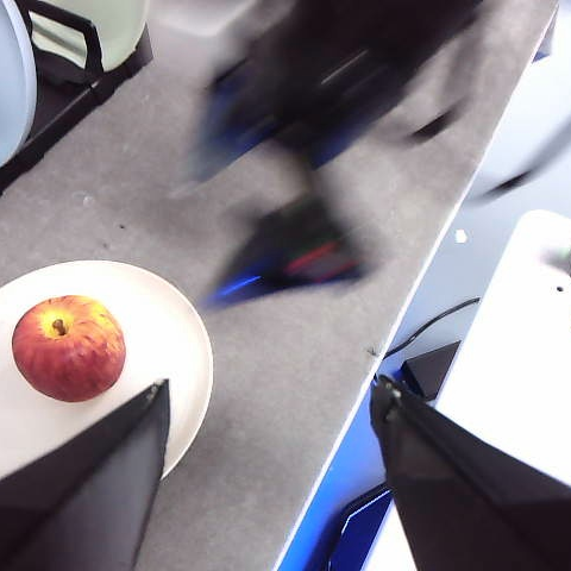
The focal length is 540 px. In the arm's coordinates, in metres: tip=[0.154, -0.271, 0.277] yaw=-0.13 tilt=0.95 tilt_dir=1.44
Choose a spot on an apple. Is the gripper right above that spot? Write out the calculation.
Apple: at (69, 351)
Spot straight below the gripper: (272, 556)
Error right in the picture ≈ -0.130 m
Error up in the picture ≈ 0.108 m
Picture right, in the arm's axes = (cos(yaw), sin(yaw)) = (cos(-0.13), sin(-0.13)) = (0.992, -0.130)
Picture up, in the arm's axes = (-sin(yaw), cos(yaw)) = (0.130, 0.992)
Move = error right × picture right + error up × picture up = -0.130 × (0.992, -0.130) + 0.108 × (0.130, 0.992) = (-0.115, 0.124) m
Goal = tip + move = (0.154, -0.271) + (-0.115, 0.124) = (0.039, -0.147) m
Distance to move = √((-0.115)² + 0.124²) = 0.169 m
Lined up (within 0.02 m)? 0.169 ≥ 0.02, so no
